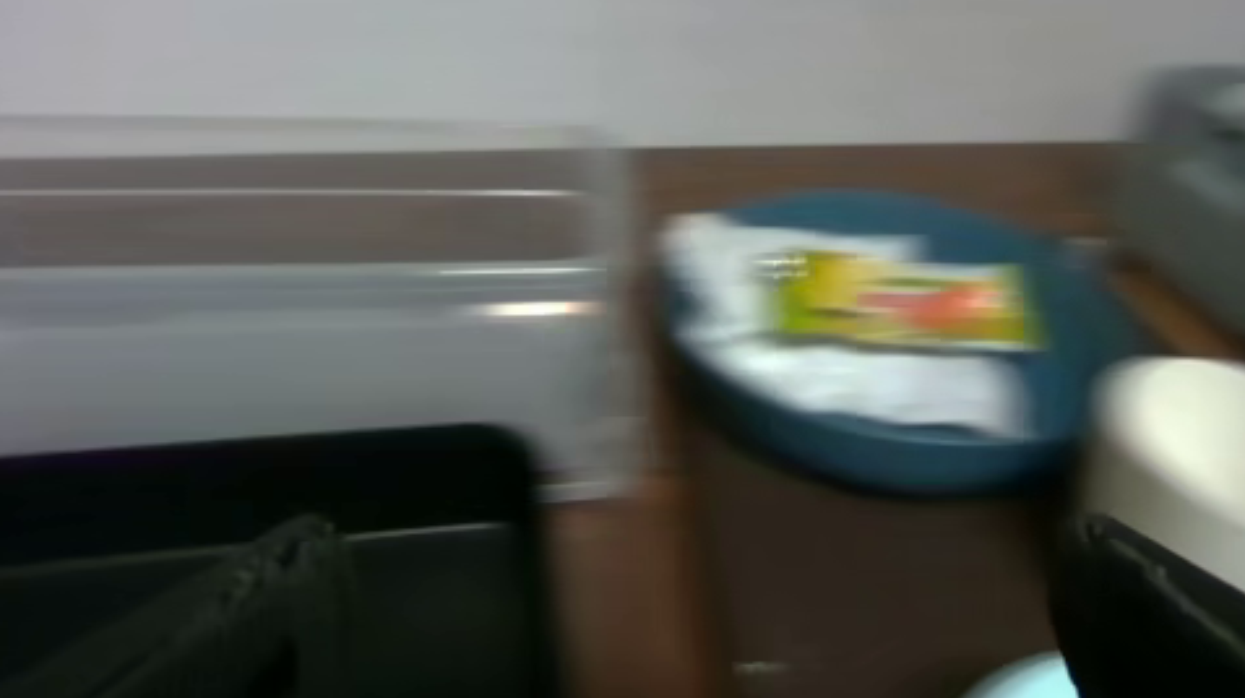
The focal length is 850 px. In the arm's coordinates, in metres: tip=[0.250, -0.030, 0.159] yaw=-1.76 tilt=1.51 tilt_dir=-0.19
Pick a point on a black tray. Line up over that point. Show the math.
Black tray: at (16, 548)
Going straight down, the gripper lands: below the picture
Gap right in the picture: about -0.215 m
Gap up in the picture: about 0.129 m
Picture right, in the arm's axes = (cos(yaw), sin(yaw)) = (cos(-1.76), sin(-1.76)) = (-0.188, -0.982)
Picture up, in the arm's axes = (-sin(yaw), cos(yaw)) = (0.982, -0.188)
Move = gap right * picture right + gap up * picture up = -0.215 * (-0.188, -0.982) + 0.129 * (0.982, -0.188) = (0.167, 0.187) m
Target = tip + move = (0.250, -0.030) + (0.167, 0.187) = (0.417, 0.157) m
Length of the move = sqrt(0.167^2 + 0.187^2) = 0.251 m
Lined up before the move (within 0.02 m)? 0.251 >= 0.02, so no
